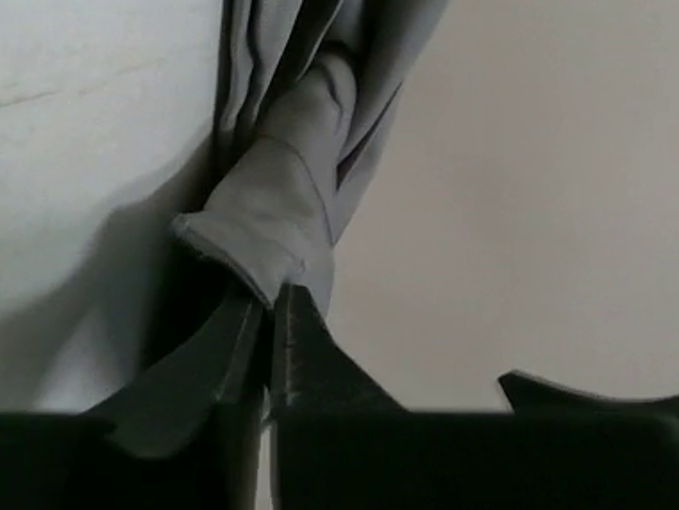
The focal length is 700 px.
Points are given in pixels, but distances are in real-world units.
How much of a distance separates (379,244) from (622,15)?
0.292 m

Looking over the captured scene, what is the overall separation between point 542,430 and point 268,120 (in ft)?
0.613

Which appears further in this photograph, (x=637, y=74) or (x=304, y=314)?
(x=637, y=74)

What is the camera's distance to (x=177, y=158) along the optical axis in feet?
0.572

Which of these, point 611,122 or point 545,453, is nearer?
point 545,453

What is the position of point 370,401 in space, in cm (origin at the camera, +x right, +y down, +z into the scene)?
(0.4, 1.7, 8.3)

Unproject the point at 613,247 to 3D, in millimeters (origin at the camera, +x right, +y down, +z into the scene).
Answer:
(256, -7, 663)

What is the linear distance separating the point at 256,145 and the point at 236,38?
3.5cm

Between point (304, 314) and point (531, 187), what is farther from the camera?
point (531, 187)

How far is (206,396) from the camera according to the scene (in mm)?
84

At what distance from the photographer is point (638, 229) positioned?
0.658 metres

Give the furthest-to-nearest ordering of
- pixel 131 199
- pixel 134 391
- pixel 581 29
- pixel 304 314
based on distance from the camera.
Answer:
1. pixel 581 29
2. pixel 131 199
3. pixel 304 314
4. pixel 134 391

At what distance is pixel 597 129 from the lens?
62.9cm

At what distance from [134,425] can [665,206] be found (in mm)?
662

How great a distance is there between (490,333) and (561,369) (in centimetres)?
8.1

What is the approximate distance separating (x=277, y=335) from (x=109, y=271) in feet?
0.197

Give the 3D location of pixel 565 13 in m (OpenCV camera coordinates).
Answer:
(0.195, -0.209, 0.600)

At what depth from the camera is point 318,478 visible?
0.032 m

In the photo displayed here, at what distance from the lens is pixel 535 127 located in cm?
63.1

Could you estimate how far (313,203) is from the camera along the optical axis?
17.8cm

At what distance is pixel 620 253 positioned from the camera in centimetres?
66.5

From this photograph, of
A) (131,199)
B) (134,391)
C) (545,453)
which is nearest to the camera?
(545,453)

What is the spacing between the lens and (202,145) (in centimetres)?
19.7
